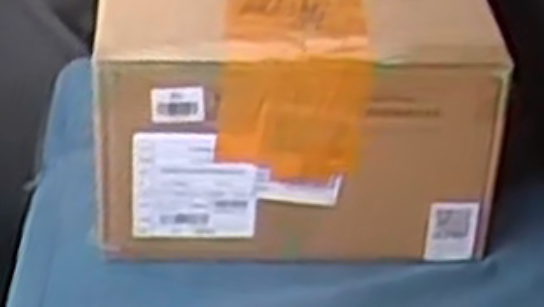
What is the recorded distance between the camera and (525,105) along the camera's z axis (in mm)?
1086

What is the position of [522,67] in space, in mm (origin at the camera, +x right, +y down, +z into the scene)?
(204, -70, 1084)

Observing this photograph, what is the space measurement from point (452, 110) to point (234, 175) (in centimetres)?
18.0

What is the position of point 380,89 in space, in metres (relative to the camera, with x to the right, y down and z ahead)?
(0.084, -0.049, 1.024)

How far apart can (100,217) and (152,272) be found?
6.5cm

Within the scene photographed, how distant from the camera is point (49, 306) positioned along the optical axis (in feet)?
3.440

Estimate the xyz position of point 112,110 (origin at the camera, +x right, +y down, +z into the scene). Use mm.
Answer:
(-122, -33, 1020)

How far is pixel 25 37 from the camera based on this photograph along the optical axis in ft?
4.736

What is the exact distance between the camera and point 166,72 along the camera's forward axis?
1.024m

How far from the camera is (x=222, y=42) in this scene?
1048 mm

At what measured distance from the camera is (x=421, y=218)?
3.616 ft

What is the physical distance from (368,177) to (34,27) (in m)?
0.517

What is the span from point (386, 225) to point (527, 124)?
0.143m

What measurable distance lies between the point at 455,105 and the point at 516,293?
0.157 m

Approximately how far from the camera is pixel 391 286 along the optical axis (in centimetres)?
107.0

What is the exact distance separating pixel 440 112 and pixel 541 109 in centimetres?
9.9

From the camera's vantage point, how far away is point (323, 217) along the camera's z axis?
1.096 metres

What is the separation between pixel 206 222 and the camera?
1.090 meters
